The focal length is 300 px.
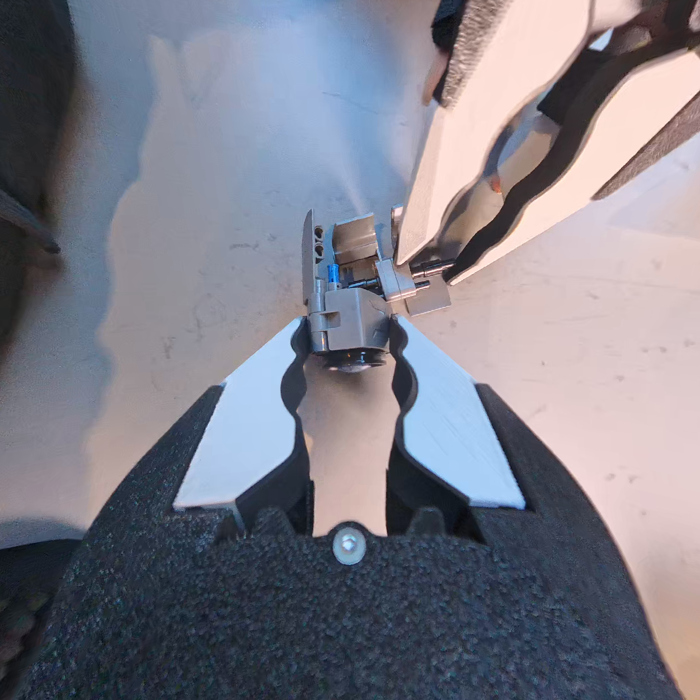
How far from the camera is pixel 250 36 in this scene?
0.164 meters

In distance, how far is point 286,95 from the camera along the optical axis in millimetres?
165

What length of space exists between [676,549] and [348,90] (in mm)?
310

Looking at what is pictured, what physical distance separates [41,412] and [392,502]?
20.3 centimetres

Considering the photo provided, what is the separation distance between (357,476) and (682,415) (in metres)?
0.181

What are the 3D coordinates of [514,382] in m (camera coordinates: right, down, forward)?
(0.090, 0.018, 0.167)

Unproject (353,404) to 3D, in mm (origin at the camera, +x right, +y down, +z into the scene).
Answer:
(2, 30, 170)

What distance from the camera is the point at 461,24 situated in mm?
83

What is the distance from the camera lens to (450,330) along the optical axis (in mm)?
167

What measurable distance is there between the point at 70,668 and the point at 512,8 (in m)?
0.161

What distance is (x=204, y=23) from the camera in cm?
16.4

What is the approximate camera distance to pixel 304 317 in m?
0.140

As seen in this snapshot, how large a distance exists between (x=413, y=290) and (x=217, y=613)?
5.34 inches

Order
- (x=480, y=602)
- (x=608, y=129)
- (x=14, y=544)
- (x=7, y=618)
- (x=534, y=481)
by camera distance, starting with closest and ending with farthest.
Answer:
(x=480, y=602), (x=534, y=481), (x=608, y=129), (x=7, y=618), (x=14, y=544)

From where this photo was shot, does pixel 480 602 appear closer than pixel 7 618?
Yes

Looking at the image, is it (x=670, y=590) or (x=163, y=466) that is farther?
(x=670, y=590)

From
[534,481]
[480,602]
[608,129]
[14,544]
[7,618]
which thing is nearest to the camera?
[480,602]

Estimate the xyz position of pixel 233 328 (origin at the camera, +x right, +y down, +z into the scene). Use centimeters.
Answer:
(-6.5, -1.2, 17.0)

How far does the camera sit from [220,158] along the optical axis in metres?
0.167

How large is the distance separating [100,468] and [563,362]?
0.866 ft

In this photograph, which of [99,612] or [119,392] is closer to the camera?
[99,612]

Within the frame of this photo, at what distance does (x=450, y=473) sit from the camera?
0.221 feet

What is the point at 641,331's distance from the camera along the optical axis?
164mm
